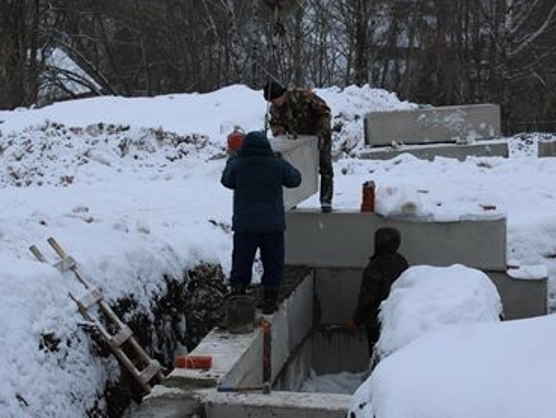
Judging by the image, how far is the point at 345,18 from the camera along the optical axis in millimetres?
32328

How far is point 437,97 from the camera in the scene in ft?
117

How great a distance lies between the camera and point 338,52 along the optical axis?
35.9 m

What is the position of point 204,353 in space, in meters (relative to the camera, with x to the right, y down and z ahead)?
(-0.50, 0.97, 6.27)

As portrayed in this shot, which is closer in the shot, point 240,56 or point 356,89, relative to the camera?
point 356,89

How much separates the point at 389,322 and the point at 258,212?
54.1 inches

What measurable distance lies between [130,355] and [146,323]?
1.94 feet

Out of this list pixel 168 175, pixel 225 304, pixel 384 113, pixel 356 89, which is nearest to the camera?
pixel 225 304

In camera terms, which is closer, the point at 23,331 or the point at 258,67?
the point at 23,331

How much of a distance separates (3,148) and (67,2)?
912 inches

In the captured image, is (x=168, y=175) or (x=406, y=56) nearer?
(x=168, y=175)

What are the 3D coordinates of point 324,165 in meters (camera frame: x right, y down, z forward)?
(0.45, -0.43, 9.00)

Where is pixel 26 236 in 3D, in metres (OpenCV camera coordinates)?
(-1.90, 0.20, 7.03)

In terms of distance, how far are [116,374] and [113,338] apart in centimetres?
34

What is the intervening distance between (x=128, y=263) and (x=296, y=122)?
253 cm

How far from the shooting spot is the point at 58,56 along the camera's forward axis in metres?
38.7

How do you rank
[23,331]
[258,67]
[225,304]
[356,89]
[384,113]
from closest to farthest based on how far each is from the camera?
[23,331]
[225,304]
[384,113]
[356,89]
[258,67]

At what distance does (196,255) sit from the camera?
8446mm

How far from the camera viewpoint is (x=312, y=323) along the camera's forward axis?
8.95m

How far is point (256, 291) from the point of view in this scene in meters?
7.88

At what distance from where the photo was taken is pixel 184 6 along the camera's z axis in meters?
35.9

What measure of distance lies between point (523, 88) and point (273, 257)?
32.7 metres

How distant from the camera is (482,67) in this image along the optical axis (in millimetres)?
37383
